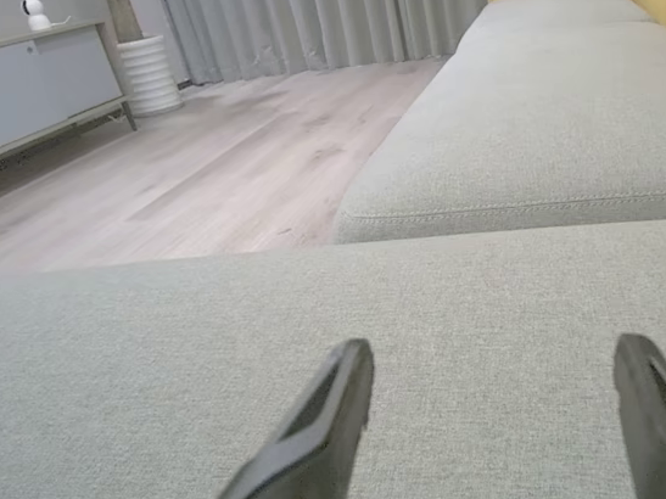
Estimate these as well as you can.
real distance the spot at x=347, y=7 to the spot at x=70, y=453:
3.74 meters
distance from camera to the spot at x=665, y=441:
0.07 meters
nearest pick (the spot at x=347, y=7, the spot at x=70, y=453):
the spot at x=70, y=453
